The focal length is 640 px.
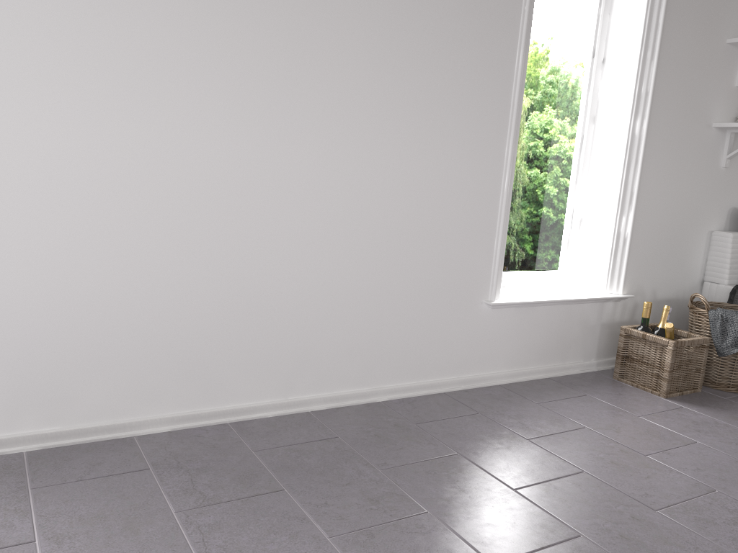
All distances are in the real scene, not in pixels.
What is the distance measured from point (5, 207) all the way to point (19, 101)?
28cm

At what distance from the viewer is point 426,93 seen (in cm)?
234

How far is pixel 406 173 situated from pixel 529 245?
3.39 ft

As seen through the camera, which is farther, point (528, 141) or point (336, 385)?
point (528, 141)

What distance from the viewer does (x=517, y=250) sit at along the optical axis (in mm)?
3099

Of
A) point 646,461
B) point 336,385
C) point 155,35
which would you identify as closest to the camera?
point 155,35

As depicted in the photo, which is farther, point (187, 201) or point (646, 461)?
point (646, 461)

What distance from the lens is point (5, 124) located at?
169 centimetres

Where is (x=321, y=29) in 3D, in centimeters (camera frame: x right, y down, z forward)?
(-15, -81, 209)

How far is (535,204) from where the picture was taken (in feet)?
10.2

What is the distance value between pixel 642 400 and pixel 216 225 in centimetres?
193

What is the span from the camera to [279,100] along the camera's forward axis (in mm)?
2060

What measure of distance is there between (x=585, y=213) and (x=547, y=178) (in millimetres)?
293

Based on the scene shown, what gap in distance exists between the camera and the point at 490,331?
8.96 feet

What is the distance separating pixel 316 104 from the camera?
6.99 ft

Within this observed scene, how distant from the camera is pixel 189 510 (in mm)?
1619

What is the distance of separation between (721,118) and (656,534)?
244 cm

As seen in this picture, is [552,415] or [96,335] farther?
[552,415]

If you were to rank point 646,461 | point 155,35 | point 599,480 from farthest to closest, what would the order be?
point 646,461, point 599,480, point 155,35

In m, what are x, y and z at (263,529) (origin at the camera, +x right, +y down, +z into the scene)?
(-0.26, 0.62, 1.56)

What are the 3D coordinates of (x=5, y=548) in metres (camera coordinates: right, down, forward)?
(-0.80, 0.60, 1.41)

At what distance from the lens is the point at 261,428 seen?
214 cm

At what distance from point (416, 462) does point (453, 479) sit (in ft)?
0.47
